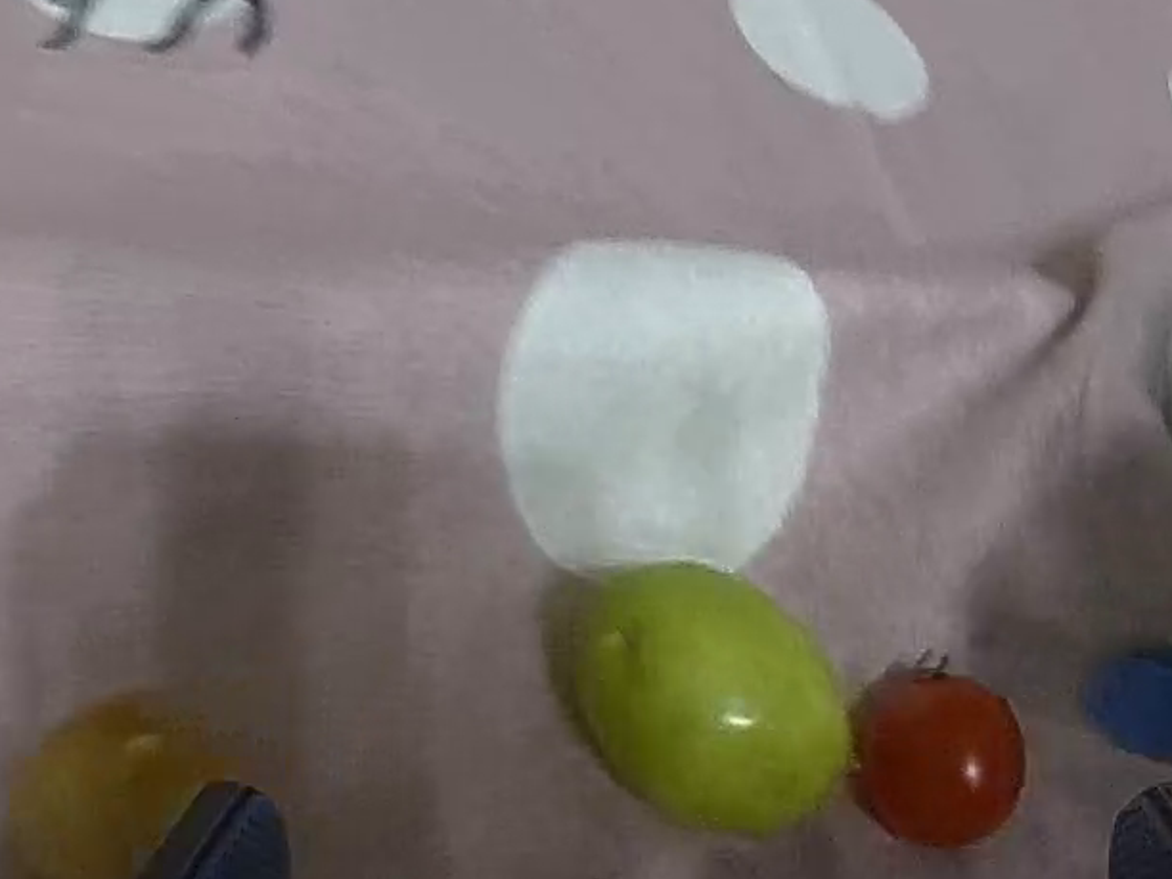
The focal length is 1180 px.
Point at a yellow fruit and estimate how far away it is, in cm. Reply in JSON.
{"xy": [102, 791], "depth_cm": 13.0}
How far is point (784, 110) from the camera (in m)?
0.307
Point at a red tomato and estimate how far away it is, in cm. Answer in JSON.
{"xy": [931, 740], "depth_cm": 19.0}
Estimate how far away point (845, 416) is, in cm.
23.2
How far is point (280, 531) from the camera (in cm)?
17.3
